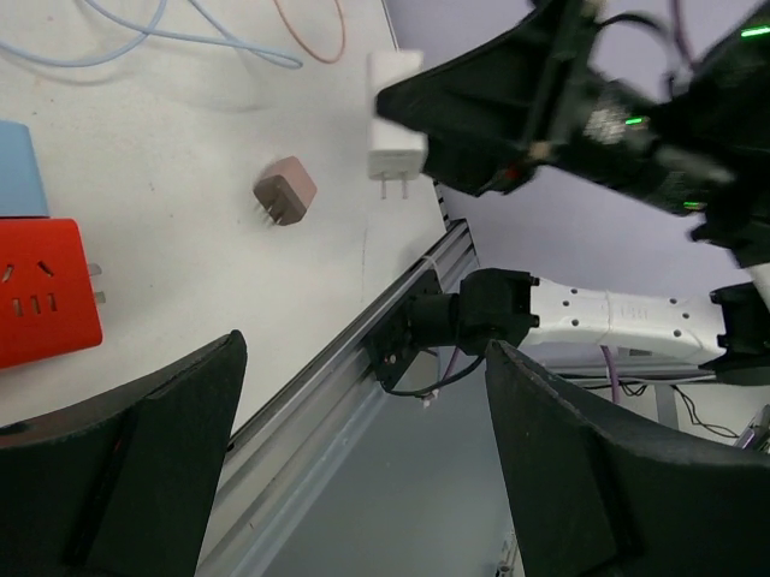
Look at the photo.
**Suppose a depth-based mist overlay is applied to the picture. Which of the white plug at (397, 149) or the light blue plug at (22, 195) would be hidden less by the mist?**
the light blue plug

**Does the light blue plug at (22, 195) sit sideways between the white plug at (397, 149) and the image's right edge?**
no

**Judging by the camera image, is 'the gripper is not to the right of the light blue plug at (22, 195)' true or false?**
false

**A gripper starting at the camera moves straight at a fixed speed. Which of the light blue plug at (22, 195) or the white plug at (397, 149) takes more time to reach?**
the white plug

